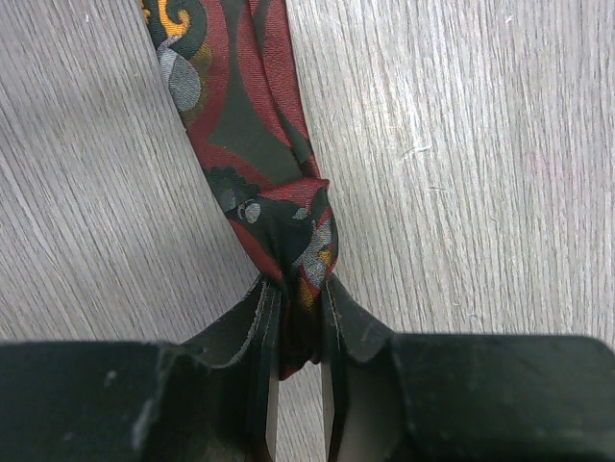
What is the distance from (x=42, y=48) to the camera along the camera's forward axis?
128mm

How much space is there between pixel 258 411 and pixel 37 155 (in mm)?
130

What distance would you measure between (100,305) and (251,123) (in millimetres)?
99

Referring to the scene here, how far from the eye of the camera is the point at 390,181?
14.2 cm

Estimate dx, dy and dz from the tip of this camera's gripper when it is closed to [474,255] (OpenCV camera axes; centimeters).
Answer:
(7.0, -0.9, 0.2)

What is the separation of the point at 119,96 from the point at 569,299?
0.638 feet

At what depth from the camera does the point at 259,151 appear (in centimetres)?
12.6

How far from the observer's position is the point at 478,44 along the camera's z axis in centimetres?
13.0

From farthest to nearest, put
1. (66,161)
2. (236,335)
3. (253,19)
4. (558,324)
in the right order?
(558,324), (66,161), (253,19), (236,335)

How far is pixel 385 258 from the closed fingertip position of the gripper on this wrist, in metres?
0.035

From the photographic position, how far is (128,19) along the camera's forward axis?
0.126 m

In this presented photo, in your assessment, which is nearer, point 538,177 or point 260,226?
point 260,226

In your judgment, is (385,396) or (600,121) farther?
(600,121)

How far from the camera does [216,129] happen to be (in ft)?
0.413

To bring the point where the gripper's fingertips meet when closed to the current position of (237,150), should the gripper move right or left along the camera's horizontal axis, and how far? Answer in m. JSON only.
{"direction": "left", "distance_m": 0.020}

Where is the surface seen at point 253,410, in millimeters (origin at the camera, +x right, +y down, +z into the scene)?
(-9, 29, 61)

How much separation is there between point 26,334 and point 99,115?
0.325 feet

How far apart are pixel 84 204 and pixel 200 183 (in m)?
0.046

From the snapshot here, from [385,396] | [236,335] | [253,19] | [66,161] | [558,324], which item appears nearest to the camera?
[385,396]

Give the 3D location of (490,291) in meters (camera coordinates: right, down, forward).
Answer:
(0.076, 0.024, 0.156)

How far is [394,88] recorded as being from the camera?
13.3 cm

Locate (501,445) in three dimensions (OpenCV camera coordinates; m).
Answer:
(0.015, 0.017, 0.029)

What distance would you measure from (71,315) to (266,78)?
4.92 inches

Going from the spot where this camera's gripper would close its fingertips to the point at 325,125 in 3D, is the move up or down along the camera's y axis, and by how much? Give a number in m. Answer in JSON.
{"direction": "up", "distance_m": 0.057}

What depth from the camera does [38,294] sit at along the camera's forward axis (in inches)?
6.05

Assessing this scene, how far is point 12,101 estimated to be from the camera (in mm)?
133

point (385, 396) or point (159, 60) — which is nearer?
point (385, 396)
